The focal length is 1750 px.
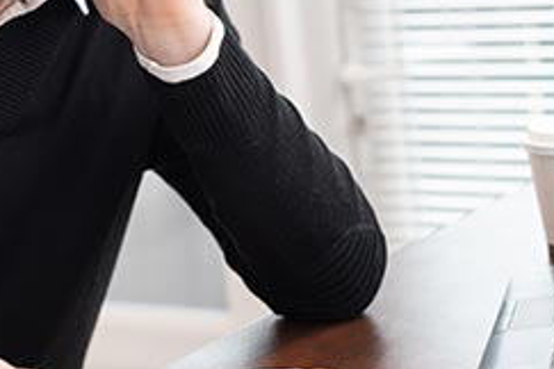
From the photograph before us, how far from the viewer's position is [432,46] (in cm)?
299

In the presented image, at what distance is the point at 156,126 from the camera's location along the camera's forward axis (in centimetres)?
181

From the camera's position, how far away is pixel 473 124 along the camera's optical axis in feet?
9.79

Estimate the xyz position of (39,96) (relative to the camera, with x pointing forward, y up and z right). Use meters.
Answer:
(1.77, 0.09, -0.24)

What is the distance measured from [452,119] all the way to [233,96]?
1.41m

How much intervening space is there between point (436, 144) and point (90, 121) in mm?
1333

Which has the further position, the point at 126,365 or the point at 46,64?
the point at 126,365

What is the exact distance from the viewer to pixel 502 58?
9.61 ft

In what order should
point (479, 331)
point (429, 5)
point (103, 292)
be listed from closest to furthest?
point (479, 331) < point (103, 292) < point (429, 5)

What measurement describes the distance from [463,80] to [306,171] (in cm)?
133

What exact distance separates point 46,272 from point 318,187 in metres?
0.31

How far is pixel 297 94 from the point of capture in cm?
303

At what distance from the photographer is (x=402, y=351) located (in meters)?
1.49

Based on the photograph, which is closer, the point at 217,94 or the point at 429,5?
the point at 217,94

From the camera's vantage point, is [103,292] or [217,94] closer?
[217,94]

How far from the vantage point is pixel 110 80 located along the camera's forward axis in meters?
1.80

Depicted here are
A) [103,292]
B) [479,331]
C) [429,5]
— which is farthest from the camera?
[429,5]

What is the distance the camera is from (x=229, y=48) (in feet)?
5.43

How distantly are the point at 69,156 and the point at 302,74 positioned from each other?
1279 mm

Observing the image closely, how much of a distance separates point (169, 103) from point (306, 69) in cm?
140

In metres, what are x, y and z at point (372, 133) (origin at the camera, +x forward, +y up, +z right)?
(3.05, 0.09, 0.17)

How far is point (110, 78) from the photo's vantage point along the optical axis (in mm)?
1799

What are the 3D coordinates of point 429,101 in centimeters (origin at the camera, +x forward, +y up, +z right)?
(302, 14, 26)
